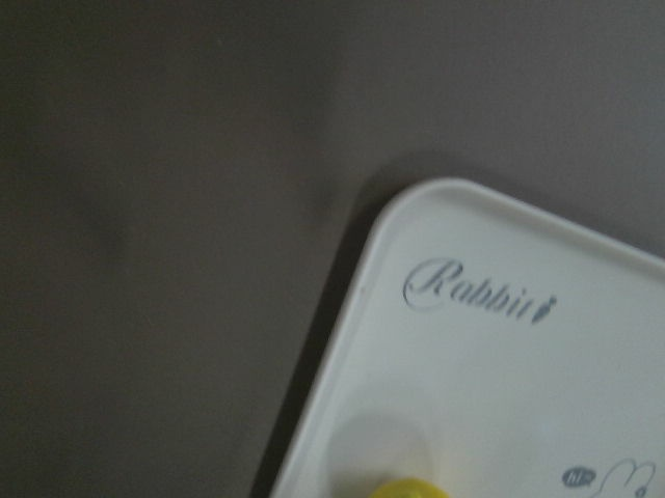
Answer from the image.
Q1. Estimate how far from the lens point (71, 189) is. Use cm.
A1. 17.1

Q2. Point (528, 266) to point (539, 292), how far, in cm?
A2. 1.7

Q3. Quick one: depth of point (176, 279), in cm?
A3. 19.2

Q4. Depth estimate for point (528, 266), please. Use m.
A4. 0.231

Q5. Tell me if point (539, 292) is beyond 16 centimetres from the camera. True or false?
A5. true

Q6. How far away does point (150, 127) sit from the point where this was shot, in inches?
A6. 6.7

